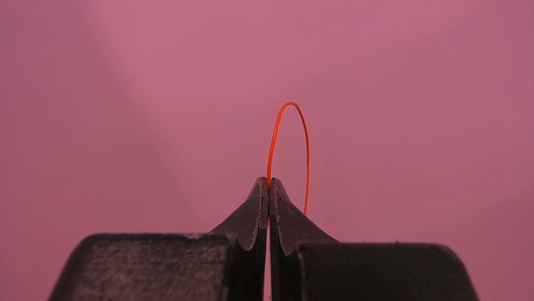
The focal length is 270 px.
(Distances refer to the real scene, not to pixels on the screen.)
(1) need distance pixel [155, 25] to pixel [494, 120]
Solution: ~32.0 cm
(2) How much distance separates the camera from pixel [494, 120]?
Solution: ~23.9 cm
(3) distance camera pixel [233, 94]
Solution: ~26.4 cm
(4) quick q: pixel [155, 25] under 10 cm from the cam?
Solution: No
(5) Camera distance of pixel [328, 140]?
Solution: ~26.6 cm
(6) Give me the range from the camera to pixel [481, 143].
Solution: ~24.7 cm
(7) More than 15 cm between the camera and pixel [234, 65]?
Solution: Yes
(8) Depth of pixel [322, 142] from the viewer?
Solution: ~26.7 cm
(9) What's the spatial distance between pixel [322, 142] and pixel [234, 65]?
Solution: ~11.2 cm
